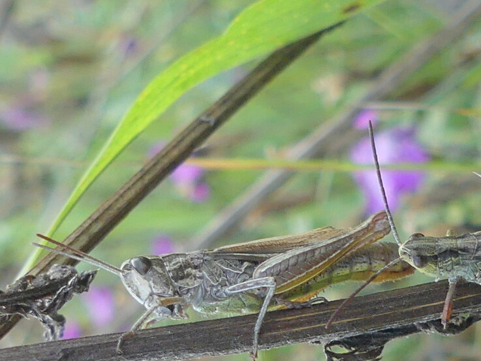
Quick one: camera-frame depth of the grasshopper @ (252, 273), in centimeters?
7.0 cm
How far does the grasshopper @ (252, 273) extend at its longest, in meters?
0.027 m
